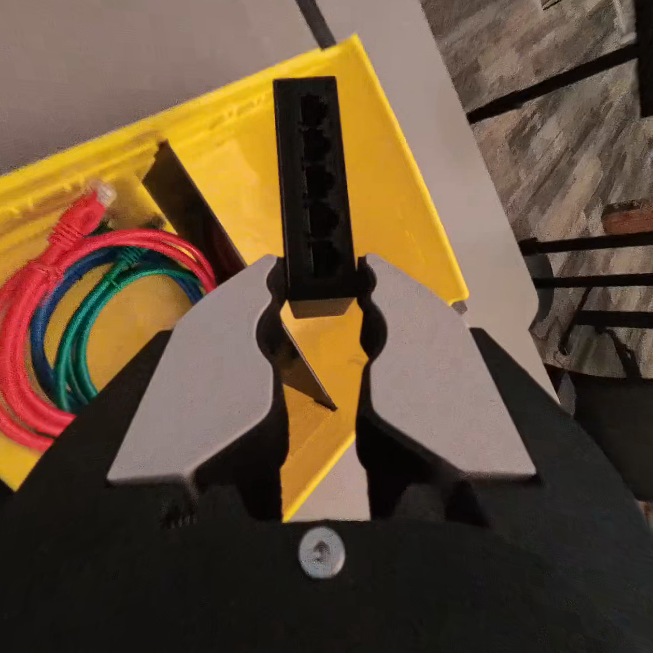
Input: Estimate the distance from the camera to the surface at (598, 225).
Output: 247.0 centimeters
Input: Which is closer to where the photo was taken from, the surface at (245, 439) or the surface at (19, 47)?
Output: the surface at (245, 439)
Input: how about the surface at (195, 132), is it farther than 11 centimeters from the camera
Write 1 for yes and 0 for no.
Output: 1
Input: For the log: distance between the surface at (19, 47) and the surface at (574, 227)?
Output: 267.5 centimeters
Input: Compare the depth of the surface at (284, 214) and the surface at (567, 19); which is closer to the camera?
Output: the surface at (284, 214)
